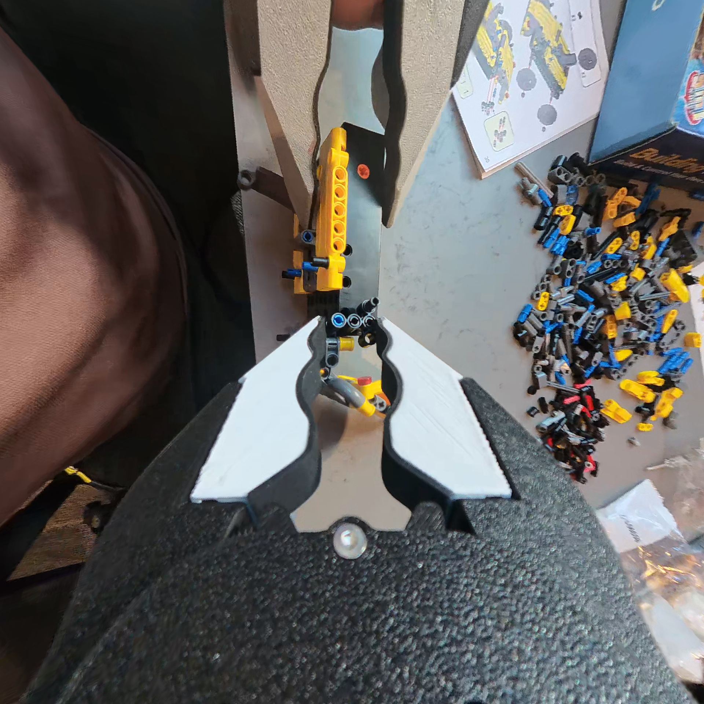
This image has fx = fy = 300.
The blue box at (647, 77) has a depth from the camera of 197 millimetres.
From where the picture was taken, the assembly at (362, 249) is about 156 millimetres away.
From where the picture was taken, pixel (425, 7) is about 108 millimetres away.
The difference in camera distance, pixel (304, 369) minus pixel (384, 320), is -30 millimetres.
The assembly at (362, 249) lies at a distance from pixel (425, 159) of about 111 millimetres.
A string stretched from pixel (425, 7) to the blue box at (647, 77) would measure 200 millimetres.
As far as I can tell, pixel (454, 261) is 232 millimetres from the camera.
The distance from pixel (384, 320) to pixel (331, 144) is 88 millimetres.
